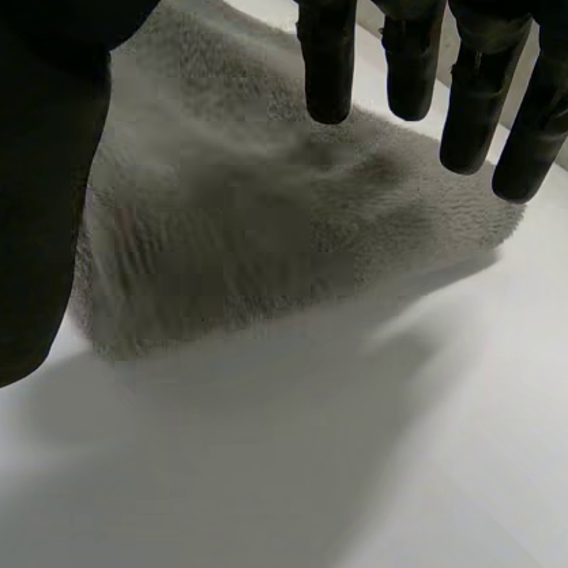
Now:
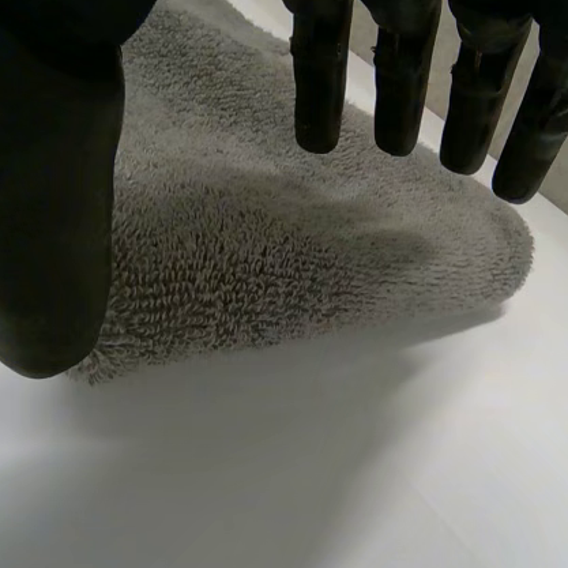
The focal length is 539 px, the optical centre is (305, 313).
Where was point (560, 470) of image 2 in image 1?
[533, 399]
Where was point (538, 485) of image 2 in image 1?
[511, 413]
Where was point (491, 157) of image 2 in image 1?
hidden
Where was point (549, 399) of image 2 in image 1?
[523, 334]
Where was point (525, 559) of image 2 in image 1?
[497, 480]
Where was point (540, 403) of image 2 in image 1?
[514, 338]
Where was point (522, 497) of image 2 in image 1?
[495, 425]
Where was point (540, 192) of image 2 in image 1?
hidden
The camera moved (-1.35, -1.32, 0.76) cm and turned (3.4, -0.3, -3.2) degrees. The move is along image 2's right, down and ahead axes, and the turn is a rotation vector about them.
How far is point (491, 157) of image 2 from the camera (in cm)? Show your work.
Match in image 1: hidden, so can't triangulate
Depth by eye: about 65.0 cm
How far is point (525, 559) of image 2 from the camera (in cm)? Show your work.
Match in image 1: (497, 480)
Lens distortion: small
Corrected for the turn = (497, 480) rotated by (-3.4, 0.3, 3.2) degrees = (494, 527)
Parallax in y = 527 - 559 = -32 px
Pixels from centre = 527 - 313 = 214 px
Depth = (focal length * move down - pixels from centre * move ahead) / parallax = (539 * (-1.32) - 214 * 0.76) / (-32) = (-711.48 - 162.64) / (-32) = -874.12 / (-32) = 27.3 cm
